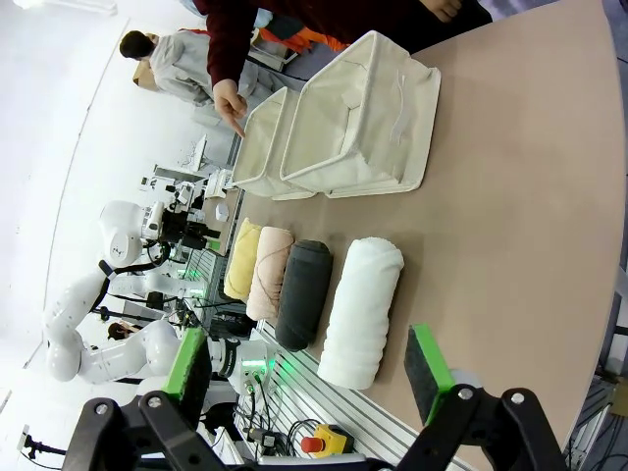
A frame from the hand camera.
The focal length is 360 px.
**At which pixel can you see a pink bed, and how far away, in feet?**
not visible

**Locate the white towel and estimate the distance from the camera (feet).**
(363, 309), 1.5 ft

